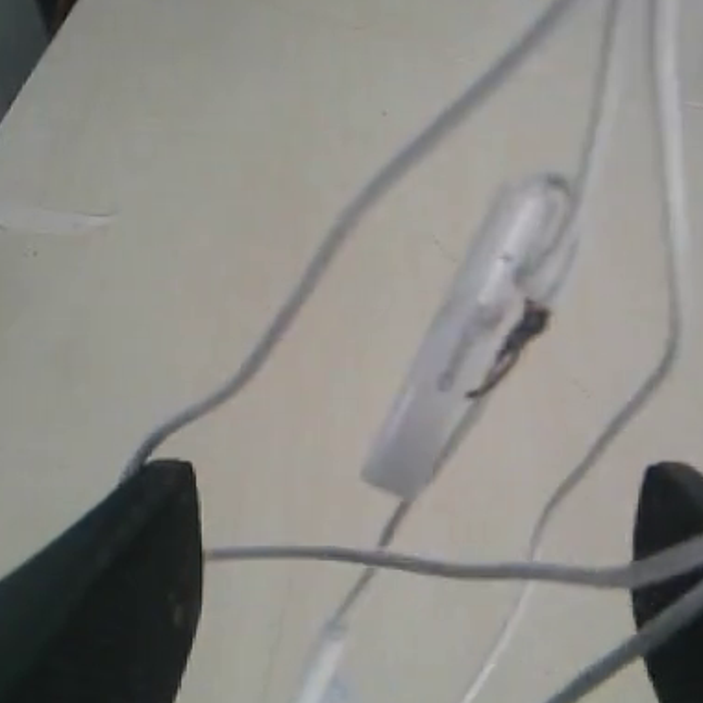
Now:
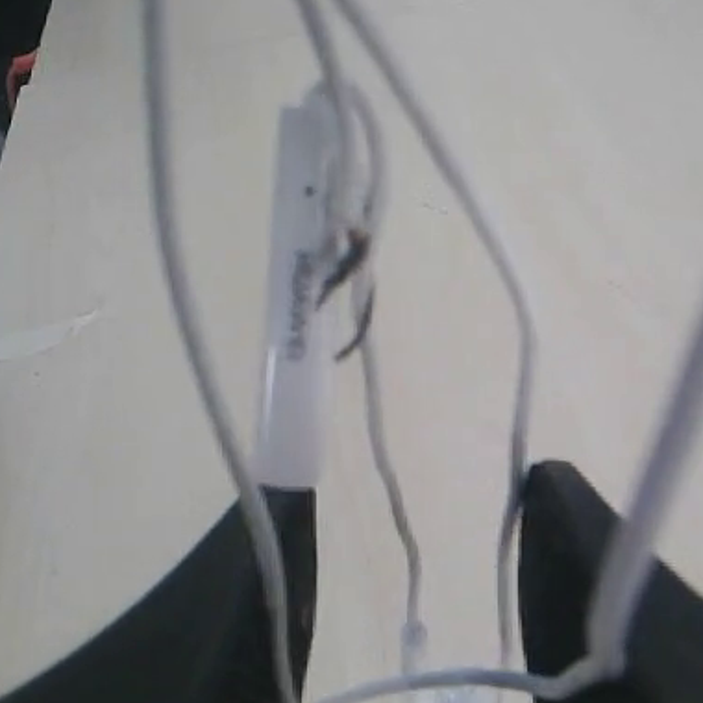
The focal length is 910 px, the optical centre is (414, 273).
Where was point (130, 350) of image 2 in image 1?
[129, 267]
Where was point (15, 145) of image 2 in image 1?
[77, 25]
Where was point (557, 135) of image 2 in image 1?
[573, 229]
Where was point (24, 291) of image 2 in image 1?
[45, 170]
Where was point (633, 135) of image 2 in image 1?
[638, 257]
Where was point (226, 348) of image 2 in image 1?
[219, 302]
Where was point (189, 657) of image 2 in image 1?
on the gripper
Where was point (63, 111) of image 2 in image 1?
[132, 13]
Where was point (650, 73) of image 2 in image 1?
[670, 206]
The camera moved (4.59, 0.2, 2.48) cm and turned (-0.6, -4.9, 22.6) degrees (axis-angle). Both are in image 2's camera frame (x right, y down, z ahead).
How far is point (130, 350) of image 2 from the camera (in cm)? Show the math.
Match in image 1: (129, 267)
Lens distortion: small
With the camera's turn undone = (129, 267) rotated by (0.6, 4.9, -22.6) degrees = (228, 351)
Parallax in x = 228 - 130 = 98 px
Pixels from centre = 228 - 414 = -186 px
Depth = (focal length · move right - pixels from centre · move ahead) / parallax = (910 · 4.59 - (-186) · 2.48) / 98 = (4176.9 - (-461.28)) / 98 = 4638.18 / 98 = 47.3 cm
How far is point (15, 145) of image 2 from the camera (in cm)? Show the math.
Match in image 1: (77, 25)
Lens distortion: small
With the camera's turn undone = (77, 25) rotated by (0.6, 4.9, -22.6) degrees = (92, 152)
Parallax in x = 92 - 15 = 77 px
Pixels from centre = 92 - 414 = -322 px
Depth = (focal length · move right - pixels from centre · move ahead) / parallax = (910 · 4.59 - (-322) · 2.48) / 77 = (4176.9 - (-798.56)) / 77 = 4975.46 / 77 = 64.6 cm
